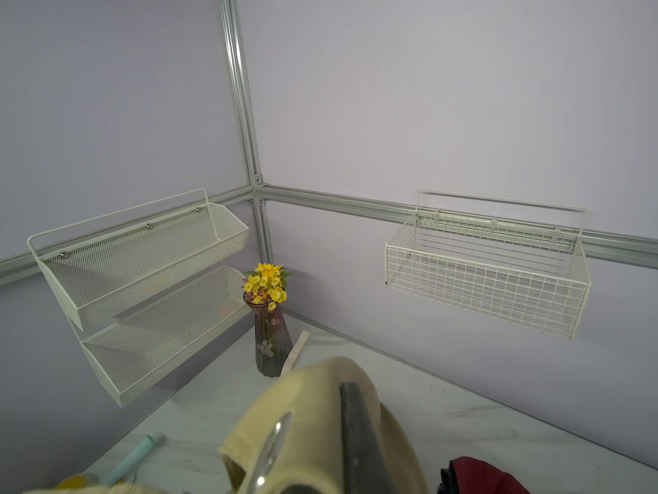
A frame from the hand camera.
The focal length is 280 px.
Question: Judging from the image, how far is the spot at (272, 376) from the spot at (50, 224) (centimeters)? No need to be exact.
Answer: 53 centimeters.

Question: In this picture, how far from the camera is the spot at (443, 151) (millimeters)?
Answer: 501 millimeters.

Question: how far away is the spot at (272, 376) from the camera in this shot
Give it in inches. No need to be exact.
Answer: 28 inches.

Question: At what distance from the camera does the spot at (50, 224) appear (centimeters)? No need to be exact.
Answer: 49 centimeters.

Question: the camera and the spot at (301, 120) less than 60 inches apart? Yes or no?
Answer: Yes.

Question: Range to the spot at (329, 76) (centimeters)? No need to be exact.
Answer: 58 centimeters.

